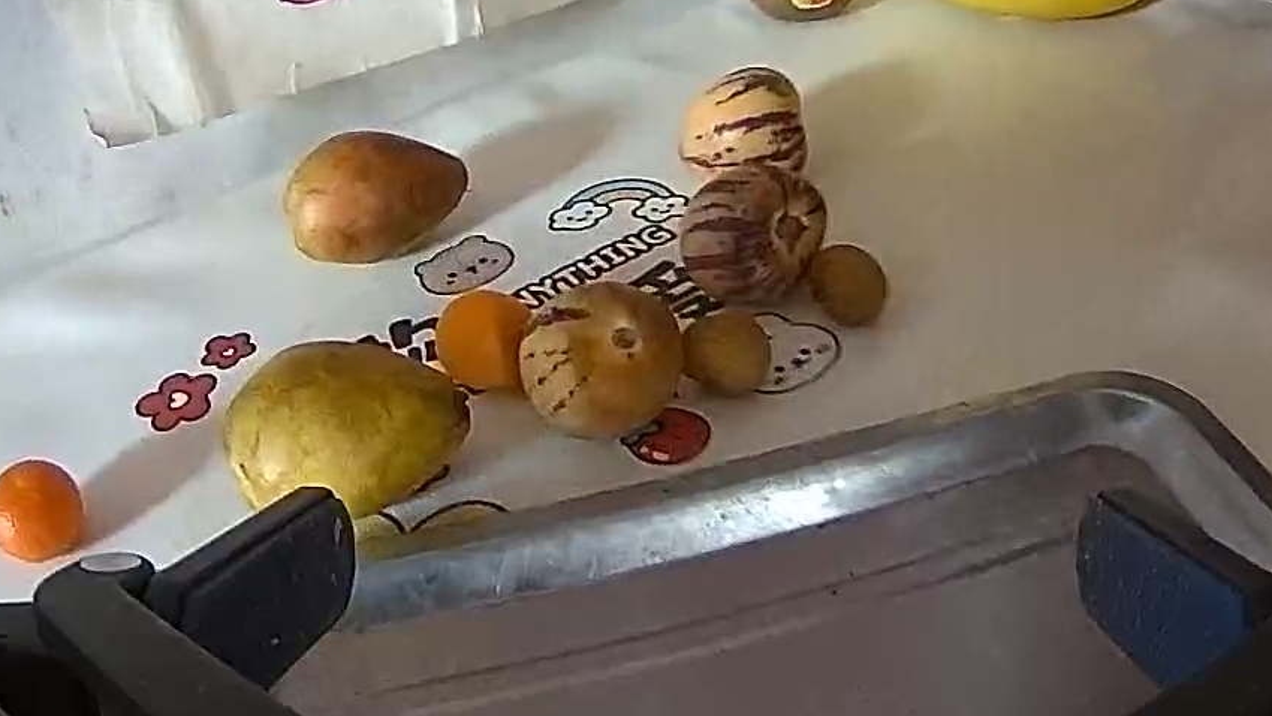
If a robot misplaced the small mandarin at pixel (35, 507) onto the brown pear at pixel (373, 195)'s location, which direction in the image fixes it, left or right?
left
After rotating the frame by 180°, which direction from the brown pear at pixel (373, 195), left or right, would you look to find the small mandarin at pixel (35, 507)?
right
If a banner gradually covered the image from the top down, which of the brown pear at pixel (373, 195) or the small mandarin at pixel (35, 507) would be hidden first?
the brown pear
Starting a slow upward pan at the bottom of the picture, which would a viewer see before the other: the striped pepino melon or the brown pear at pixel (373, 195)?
the striped pepino melon
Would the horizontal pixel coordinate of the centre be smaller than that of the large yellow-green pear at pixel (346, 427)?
no
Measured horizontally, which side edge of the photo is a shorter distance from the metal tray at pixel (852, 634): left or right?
right
